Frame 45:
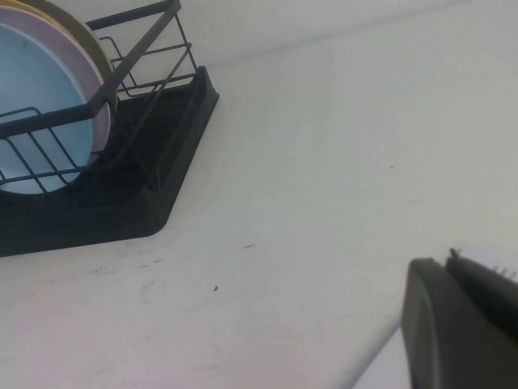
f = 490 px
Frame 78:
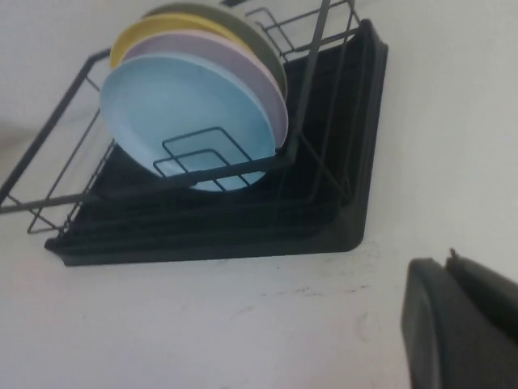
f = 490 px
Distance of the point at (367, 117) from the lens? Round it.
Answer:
The point at (367, 117) appears at a camera distance of 50 cm.
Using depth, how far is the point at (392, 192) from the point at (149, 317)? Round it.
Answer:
As the crow flies, the point at (392, 192) to the point at (149, 317) is 28 cm.
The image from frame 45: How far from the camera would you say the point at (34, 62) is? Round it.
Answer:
In camera coordinates, the point at (34, 62) has a depth of 47 cm.
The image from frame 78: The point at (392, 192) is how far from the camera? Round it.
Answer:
Seen from the camera, the point at (392, 192) lies at a depth of 46 cm.
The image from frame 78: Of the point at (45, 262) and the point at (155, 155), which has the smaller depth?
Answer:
Of the point at (45, 262) and the point at (155, 155), nearest the camera position is the point at (155, 155).
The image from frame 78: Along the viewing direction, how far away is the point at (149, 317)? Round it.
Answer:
The camera is separated from the point at (149, 317) by 53 cm.
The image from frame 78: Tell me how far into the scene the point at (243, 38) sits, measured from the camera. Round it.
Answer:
The estimated depth of the point at (243, 38) from the camera is 46 cm.
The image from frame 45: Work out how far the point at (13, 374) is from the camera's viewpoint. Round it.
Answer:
Measured from the camera, the point at (13, 374) is 35 cm away.
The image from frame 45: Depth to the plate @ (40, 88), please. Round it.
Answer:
The camera is separated from the plate @ (40, 88) by 48 cm.
